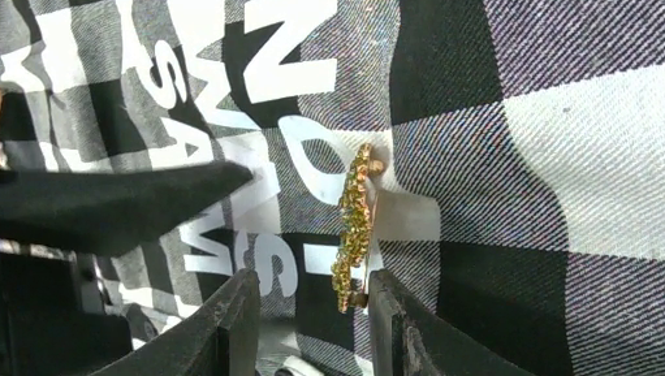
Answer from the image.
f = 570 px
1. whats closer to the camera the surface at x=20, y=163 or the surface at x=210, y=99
surface at x=210, y=99
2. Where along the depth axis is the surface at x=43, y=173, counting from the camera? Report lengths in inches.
7.4
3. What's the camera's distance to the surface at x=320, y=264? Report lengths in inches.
7.4
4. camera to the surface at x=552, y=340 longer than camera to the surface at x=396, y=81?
no
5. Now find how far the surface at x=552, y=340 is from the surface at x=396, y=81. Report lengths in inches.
2.8
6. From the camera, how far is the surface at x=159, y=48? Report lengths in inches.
9.3
